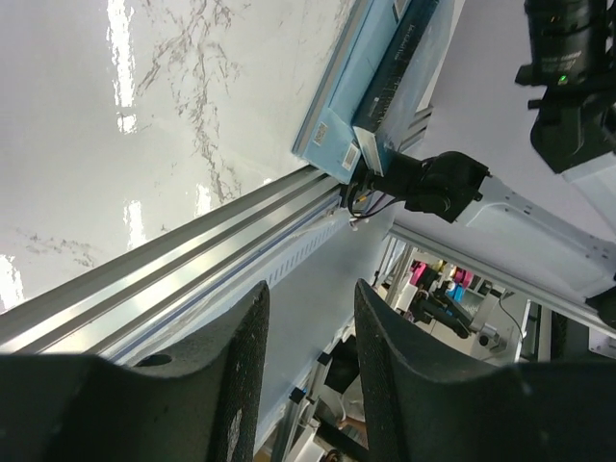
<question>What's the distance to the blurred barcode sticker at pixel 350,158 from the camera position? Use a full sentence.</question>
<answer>The blurred barcode sticker at pixel 350,158 is at a depth of 17.4 in.</answer>
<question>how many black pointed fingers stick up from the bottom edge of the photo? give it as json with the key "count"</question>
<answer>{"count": 2}</answer>
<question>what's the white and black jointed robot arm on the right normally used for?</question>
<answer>moving and handling things</answer>
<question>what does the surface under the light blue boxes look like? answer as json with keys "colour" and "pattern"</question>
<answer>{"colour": "white", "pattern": "grey marble veins"}</answer>
